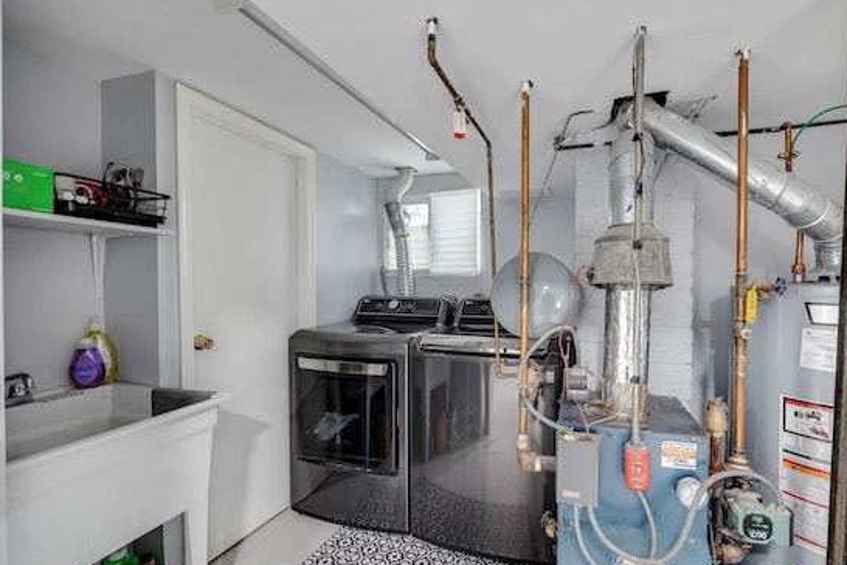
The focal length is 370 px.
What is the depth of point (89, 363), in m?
1.458
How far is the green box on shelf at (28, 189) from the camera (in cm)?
113.3
